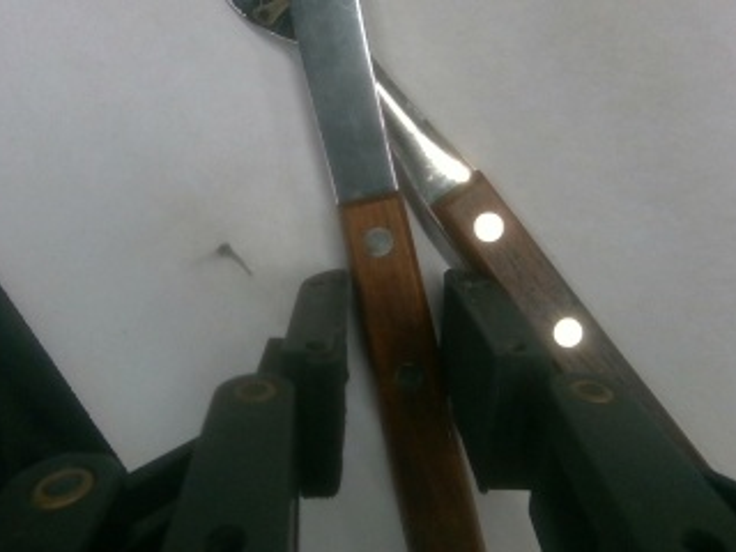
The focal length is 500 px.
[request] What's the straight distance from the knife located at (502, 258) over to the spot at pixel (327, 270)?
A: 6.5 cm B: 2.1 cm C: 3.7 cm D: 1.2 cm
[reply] C: 3.7 cm
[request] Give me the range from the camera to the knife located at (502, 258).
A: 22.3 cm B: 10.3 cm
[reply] B: 10.3 cm
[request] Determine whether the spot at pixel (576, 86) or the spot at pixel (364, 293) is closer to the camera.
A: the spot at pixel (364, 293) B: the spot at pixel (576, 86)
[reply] A: the spot at pixel (364, 293)
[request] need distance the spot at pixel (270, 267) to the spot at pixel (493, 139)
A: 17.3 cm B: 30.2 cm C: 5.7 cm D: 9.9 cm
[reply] C: 5.7 cm
